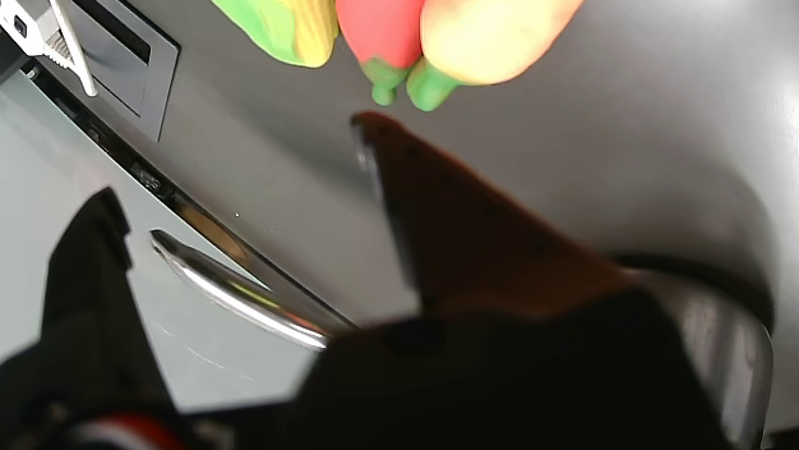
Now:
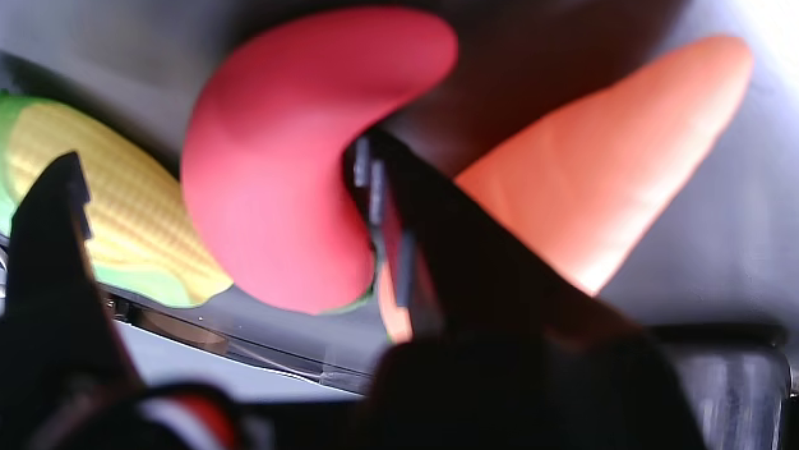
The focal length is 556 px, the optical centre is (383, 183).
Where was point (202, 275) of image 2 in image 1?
[310, 32]
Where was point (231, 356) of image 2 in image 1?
[248, 272]
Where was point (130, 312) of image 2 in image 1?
[172, 198]
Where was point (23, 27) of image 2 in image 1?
out of view
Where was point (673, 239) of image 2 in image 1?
[674, 90]
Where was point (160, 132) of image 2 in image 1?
out of view
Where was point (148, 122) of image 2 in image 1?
out of view
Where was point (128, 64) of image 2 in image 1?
out of view
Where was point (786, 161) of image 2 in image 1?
[750, 2]
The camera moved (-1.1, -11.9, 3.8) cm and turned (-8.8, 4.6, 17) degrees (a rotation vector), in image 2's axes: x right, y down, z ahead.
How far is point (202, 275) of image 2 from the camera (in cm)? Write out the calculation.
In image 1: (310, 32)
Lens distortion: too large to triangulate
Estimated depth ~ 18.2 cm
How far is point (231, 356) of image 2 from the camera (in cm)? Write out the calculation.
In image 1: (248, 272)
Lens distortion: too large to triangulate
Estimated depth ~ 50.3 cm
